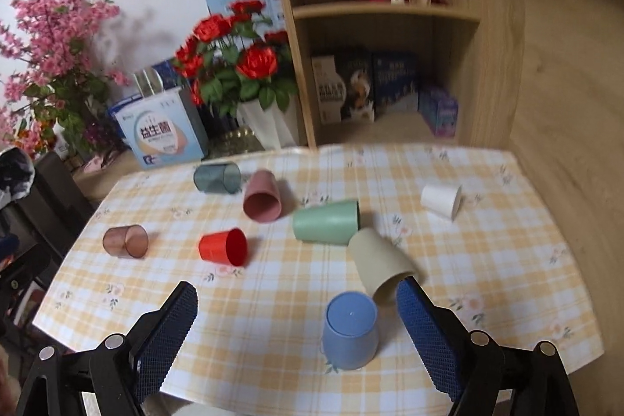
Check whether the red cup seen at column 224, row 247 measures more than 9 centimeters from side to side.
Answer:
no
How far into the scene is the brown translucent cup seen at column 126, row 242, counting from the camera (centimetres)? No need to be exact.
Answer:
From the look of it, the brown translucent cup seen at column 126, row 242 is 47 centimeters from the camera.
How wide is the green cup seen at column 326, row 222 from the gripper's point of view (centimetres)? No need to be exact.
Answer:
The green cup seen at column 326, row 222 is roughly 7 centimeters across.
The grey-blue cup seen at column 216, row 179: how wide (centimetres)? No need to be exact.
Answer:
The true width of the grey-blue cup seen at column 216, row 179 is 7 centimeters.
Would you say the blue cup seen at column 350, row 337 or the beige cup seen at column 380, row 262 is farther from the camera?
Answer:
Between the blue cup seen at column 350, row 337 and the beige cup seen at column 380, row 262, the object deeper in the scene is the beige cup.
How long does the green cup seen at column 326, row 222 measure from end to end (centimetres)? No need to be exact.
Answer:
Lengthwise, the green cup seen at column 326, row 222 comes in at around 11 centimeters.
Which is further into the scene, the grey-blue cup seen at column 216, row 179 or the white cup seen at column 441, row 198?
Answer:
Checking the grey-blue cup seen at column 216, row 179 against the white cup seen at column 441, row 198, the farther from the camera turns out to be the grey-blue cup.
